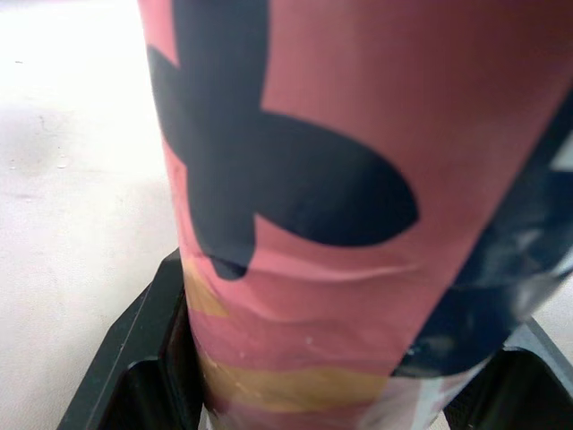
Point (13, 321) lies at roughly 8.6cm from the camera.
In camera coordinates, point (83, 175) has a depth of 12.9cm.
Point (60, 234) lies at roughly 10.9cm from the camera.
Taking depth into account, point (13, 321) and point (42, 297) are 0.8cm apart.
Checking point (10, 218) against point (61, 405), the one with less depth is point (61, 405).
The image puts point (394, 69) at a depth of 4.3cm.
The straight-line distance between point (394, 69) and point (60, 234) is 10.9cm.
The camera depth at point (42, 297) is 9.2cm.
